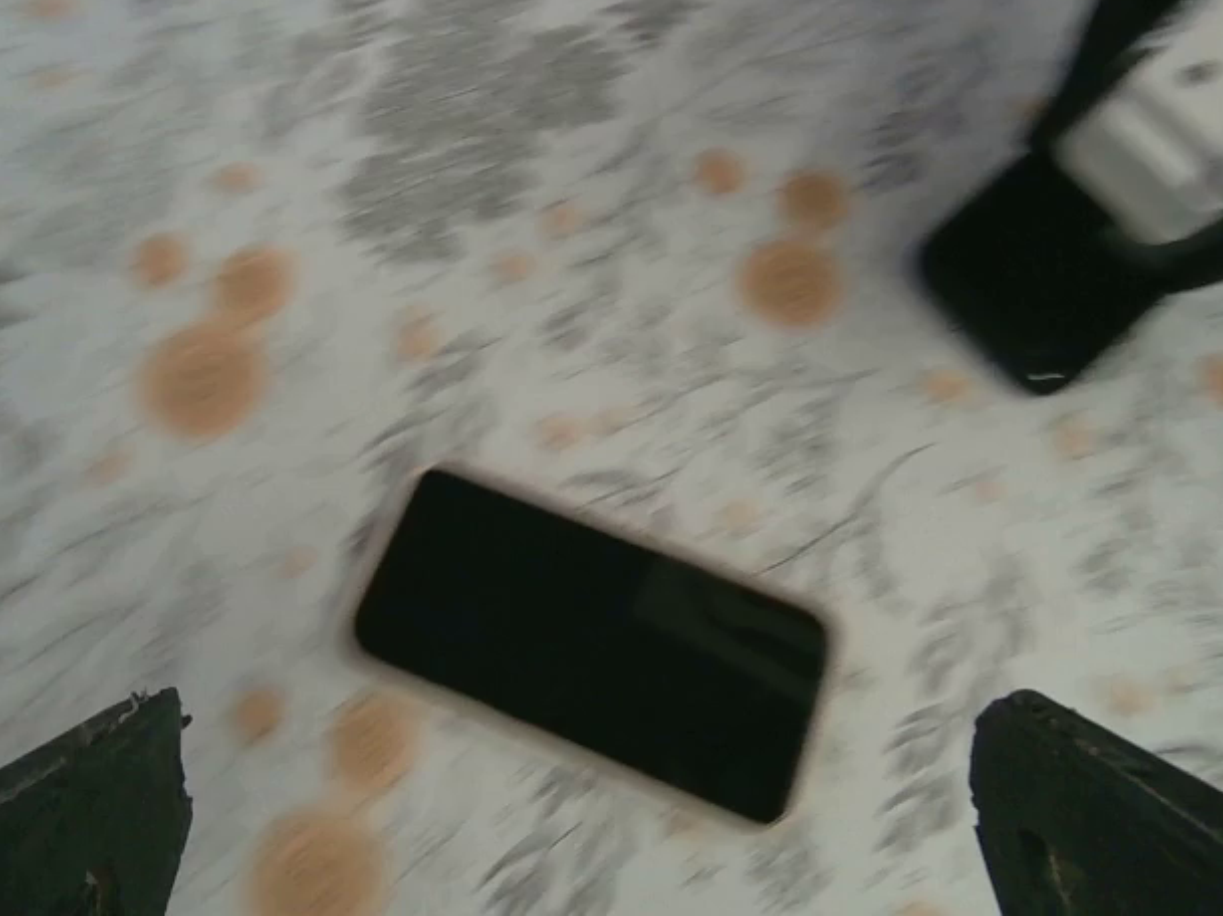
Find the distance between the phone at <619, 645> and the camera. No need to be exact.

27 cm.

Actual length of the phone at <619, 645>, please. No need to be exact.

Somewhere around 14 cm.

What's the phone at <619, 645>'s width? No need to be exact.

7 cm

